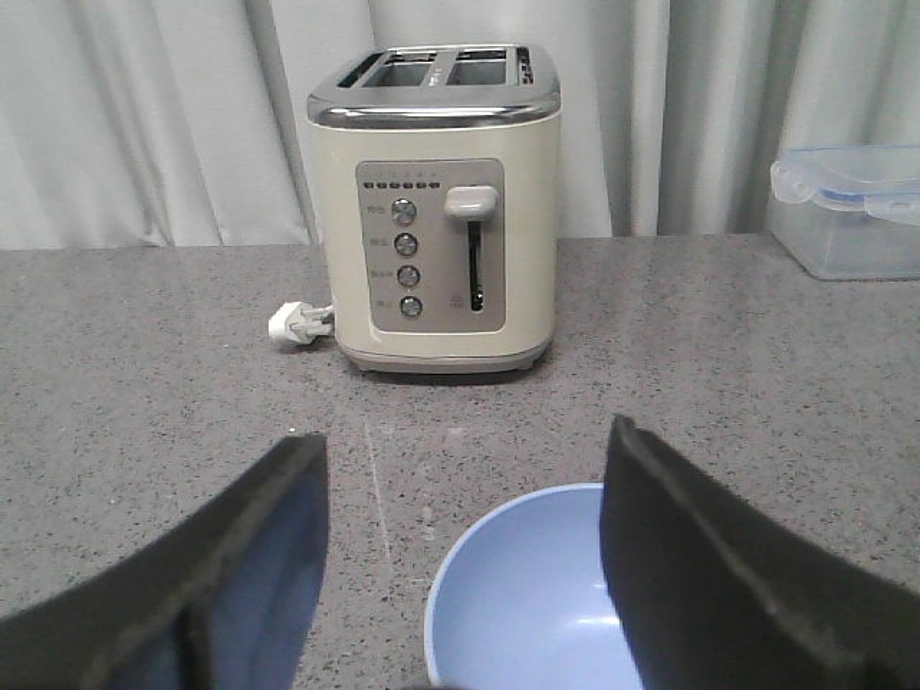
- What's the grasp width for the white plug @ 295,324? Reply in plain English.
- I'd say 3.8 cm.
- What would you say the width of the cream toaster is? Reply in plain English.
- Around 14.1 cm, I'd say.
